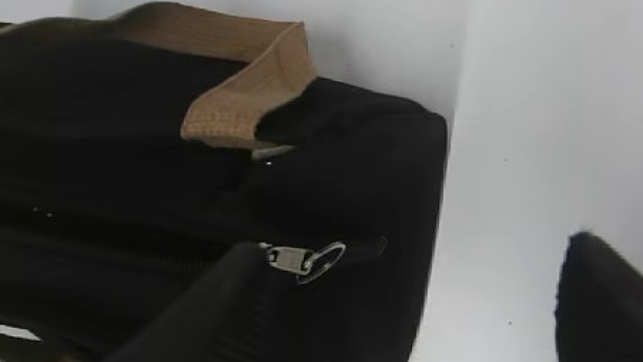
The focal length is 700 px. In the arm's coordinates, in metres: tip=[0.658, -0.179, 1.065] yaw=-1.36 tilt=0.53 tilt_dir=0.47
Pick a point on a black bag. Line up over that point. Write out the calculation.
Black bag: at (137, 193)
Going straight down, the gripper lands at: (480, 233)
Gap right in the image: about -0.106 m
Gap up in the image: about 0.021 m
Image right, in the arm's axes = (cos(yaw), sin(yaw)) = (cos(-1.36), sin(-1.36)) = (0.209, -0.978)
Image up, in the arm's axes = (-sin(yaw), cos(yaw)) = (0.978, 0.209)
Move = gap right * image right + gap up * image up = -0.106 * (0.209, -0.978) + 0.021 * (0.978, 0.209) = (-0.002, 0.108) m
Goal = tip + move = (0.658, -0.179) + (-0.002, 0.108) = (0.656, -0.071) m
Distance to move = sqrt((-0.002)^2 + 0.108^2) = 0.108 m
Lined up before the move (within 0.02 m)? 0.108 >= 0.02, so no
